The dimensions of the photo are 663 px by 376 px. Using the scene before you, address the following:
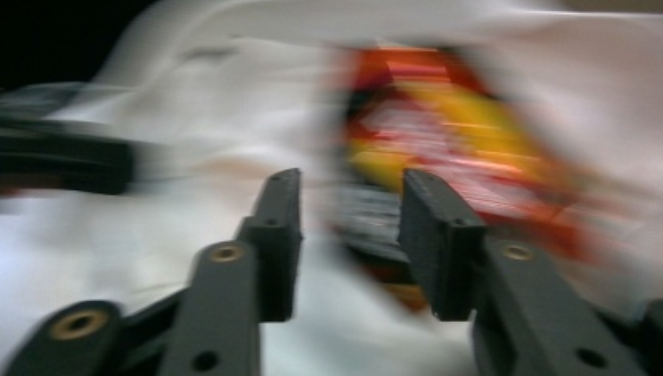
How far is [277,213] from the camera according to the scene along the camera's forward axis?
0.080 metres

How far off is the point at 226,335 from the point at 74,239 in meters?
0.361

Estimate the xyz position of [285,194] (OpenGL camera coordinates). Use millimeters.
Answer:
(-12, -2, -90)

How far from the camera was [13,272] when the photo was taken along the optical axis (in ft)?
0.984

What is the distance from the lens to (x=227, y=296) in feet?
0.186

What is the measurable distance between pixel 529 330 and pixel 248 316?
0.043 m

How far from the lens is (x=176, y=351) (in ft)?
0.153

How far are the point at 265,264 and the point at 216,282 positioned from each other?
1.6 cm

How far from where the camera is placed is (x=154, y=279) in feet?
0.918

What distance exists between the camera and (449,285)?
0.077 m

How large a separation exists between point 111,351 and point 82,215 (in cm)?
37.9

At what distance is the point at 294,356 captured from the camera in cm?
21.6

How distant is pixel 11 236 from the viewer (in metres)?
0.339

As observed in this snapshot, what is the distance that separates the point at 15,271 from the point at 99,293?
97 mm

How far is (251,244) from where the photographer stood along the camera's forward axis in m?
0.074

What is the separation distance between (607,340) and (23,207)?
496mm

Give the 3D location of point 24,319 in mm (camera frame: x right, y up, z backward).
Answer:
(-233, -99, -262)

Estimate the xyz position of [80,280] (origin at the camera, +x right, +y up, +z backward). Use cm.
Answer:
(-20.9, -7.7, -28.8)
